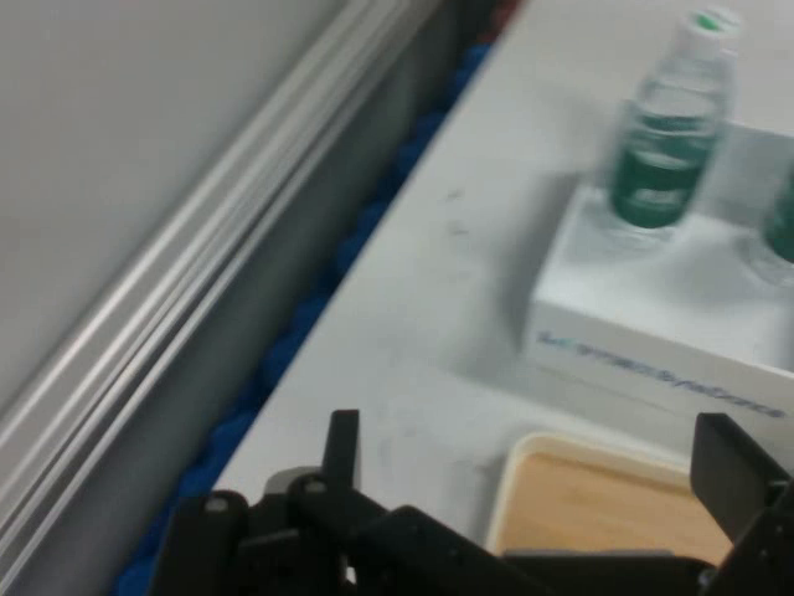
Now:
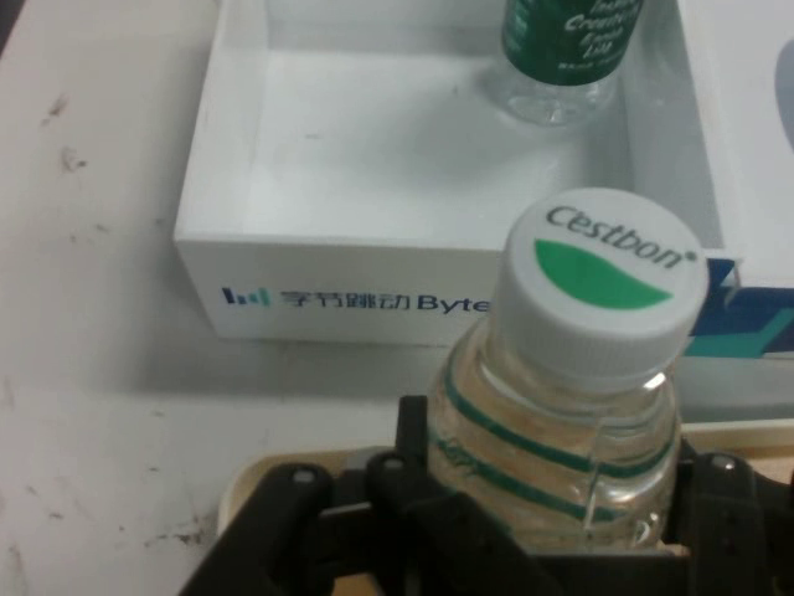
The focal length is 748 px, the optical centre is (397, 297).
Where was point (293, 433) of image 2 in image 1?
[554, 431]
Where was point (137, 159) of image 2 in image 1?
[493, 238]
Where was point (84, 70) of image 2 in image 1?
[472, 173]
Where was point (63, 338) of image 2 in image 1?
[431, 333]
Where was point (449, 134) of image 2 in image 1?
[706, 274]
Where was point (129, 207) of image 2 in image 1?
[483, 267]
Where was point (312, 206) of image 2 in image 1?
[598, 296]
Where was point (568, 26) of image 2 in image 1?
out of view
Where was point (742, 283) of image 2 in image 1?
out of view
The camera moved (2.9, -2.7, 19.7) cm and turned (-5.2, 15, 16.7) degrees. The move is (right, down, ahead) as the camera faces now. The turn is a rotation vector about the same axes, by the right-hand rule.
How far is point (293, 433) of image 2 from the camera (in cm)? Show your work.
Same point in image 1: (554, 431)
Lens distortion: small
Corrected for the turn = (554, 431) rotated by (5.2, -15, -16.7) degrees = (379, 339)
Disparity in y = 339 - 433 = -94 px
Pixels from centre = 339 - 297 = 42 px
Depth = (focal length * move down - pixels from centre * move ahead) / disparity = (748 * (-2.7) - 42 * 19.7) / (-94) = (-2019.6 - 827.4) / (-94) = -2847 / (-94) = 30.3 cm
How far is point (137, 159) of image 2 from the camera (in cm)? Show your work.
Same point in image 1: (493, 238)
Lens distortion: small
Corrected for the turn = (493, 238) rotated by (5.2, -15, -16.7) degrees = (267, 172)
Disparity in x = 267 - 137 = 130 px
Pixels from centre = 267 - 397 = -130 px
Depth = (focal length * move right - pixels from centre * move ahead) / disparity = (748 * 2.9 - (-130) * 19.7) / 130 = (2169.2 - (-2561)) / 130 = 4730.2 / 130 = 36.4 cm
